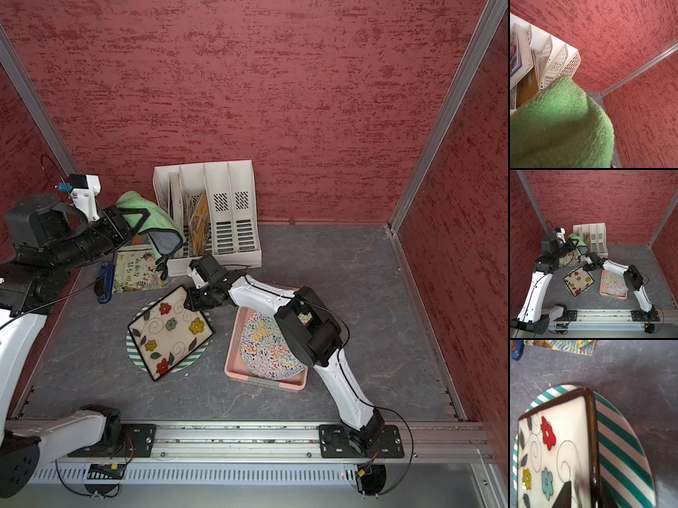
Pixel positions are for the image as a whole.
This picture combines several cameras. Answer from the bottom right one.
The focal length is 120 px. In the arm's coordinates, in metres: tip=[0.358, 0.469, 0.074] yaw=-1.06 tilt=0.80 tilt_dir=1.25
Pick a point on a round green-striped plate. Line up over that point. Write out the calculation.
Round green-striped plate: pixel (622, 445)
Spot straight below the gripper: (583, 488)
Gap right in the image ~ 0.018 m
Gap up in the image ~ 0.030 m
Image right, in the arm's axes = (cos(yaw), sin(yaw)) = (cos(-1.06), sin(-1.06)) = (0.489, -0.872)
Image up, in the arm's axes = (-sin(yaw), cos(yaw)) = (0.872, 0.489)
Move = gap right * image right + gap up * image up = 0.018 * (0.489, -0.872) + 0.030 * (0.872, 0.489) = (0.035, -0.001) m
New position = tip + move = (0.358, 0.469) + (0.035, -0.001) = (0.393, 0.468) m
Length of the move = sqrt(0.035**2 + (-0.001)**2) = 0.035 m
Already lined up (within 0.02 m)? 0.035 >= 0.02, so no
